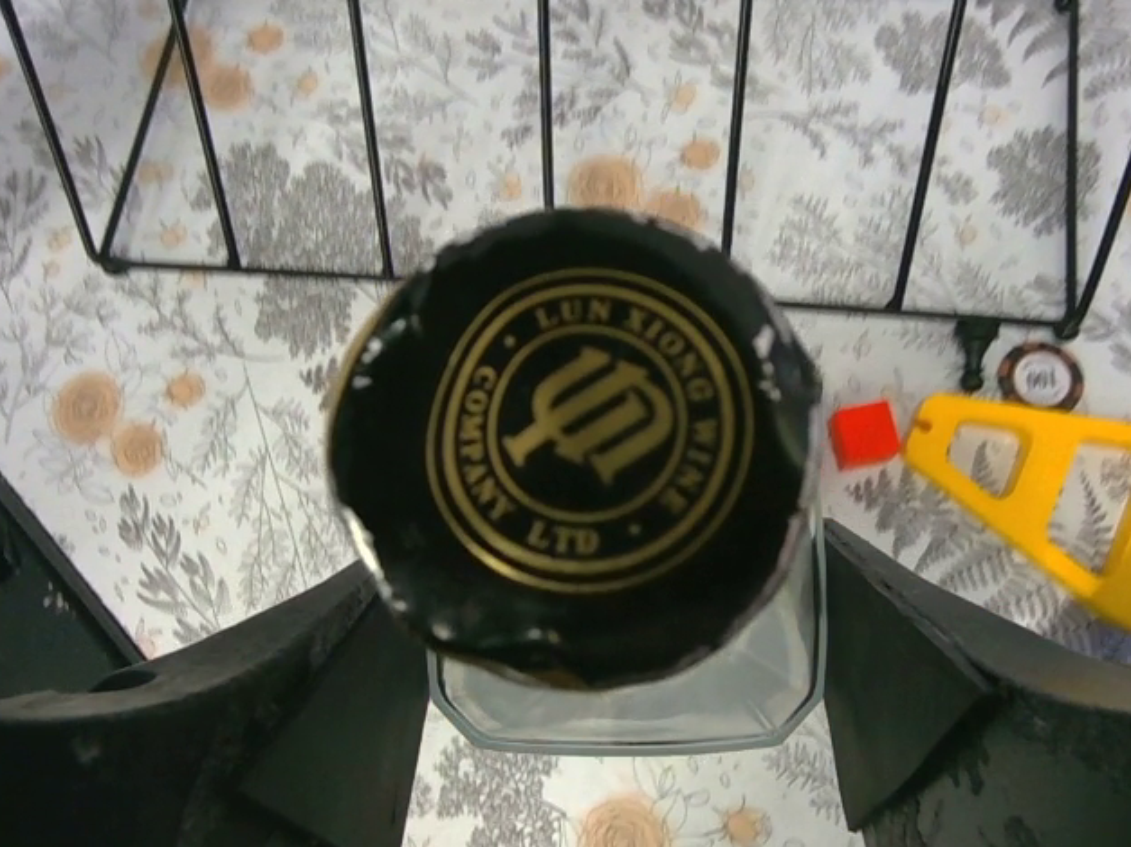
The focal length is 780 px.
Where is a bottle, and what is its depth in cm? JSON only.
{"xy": [572, 449], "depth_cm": 7.7}
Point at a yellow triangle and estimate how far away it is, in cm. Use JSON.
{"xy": [1119, 593], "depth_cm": 33.9}
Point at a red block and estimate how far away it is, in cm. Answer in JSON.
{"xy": [863, 431], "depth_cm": 35.5}
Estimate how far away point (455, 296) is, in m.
0.080
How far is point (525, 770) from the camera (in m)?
0.356
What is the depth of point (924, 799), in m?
0.091
